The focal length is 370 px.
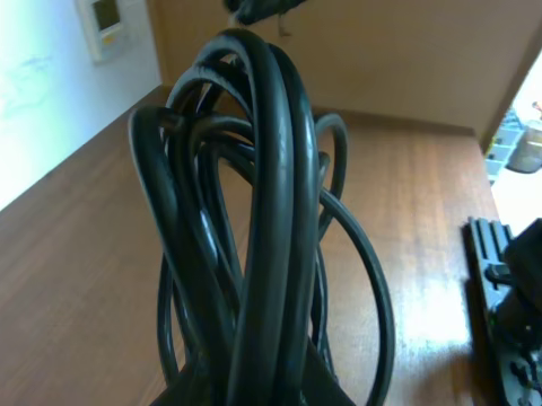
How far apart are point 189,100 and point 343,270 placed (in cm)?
45.4

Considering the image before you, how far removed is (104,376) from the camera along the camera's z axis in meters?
0.400

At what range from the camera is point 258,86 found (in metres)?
0.074

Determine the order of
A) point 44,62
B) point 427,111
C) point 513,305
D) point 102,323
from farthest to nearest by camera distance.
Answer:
point 427,111 → point 44,62 → point 102,323 → point 513,305

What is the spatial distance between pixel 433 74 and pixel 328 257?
517 millimetres

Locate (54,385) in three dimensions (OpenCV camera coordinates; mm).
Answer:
(-236, 199, 392)

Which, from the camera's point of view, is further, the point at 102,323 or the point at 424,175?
the point at 424,175

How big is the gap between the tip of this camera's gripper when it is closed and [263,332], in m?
0.032

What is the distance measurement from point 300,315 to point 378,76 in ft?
2.826

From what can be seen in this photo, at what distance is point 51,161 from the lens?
27.10 inches

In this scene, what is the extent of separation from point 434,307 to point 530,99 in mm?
2305

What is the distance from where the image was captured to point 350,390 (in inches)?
15.57

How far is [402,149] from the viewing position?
77.0cm

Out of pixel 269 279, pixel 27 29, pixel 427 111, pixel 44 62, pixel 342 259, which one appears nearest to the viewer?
pixel 269 279

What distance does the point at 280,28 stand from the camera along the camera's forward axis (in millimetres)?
811

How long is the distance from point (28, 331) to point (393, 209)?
1.826ft

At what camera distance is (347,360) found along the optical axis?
422 millimetres

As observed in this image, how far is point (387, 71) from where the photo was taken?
823mm

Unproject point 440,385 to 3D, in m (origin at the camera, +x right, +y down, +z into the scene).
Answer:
(0.187, 0.201, 0.402)

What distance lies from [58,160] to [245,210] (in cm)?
39.7

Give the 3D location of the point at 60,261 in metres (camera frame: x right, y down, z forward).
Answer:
(-0.306, 0.085, 0.524)

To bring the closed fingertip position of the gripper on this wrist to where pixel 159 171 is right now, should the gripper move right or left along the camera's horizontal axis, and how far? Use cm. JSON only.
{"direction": "left", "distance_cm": 2.3}

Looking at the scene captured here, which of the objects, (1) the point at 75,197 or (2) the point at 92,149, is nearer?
(1) the point at 75,197

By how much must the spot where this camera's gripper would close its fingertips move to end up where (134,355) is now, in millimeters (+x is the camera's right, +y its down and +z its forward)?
(-155, 143, 324)

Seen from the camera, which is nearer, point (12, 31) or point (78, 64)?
point (12, 31)

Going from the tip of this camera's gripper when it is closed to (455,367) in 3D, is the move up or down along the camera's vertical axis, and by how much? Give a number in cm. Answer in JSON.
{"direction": "down", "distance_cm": 15.4}

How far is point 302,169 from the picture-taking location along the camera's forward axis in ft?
0.230
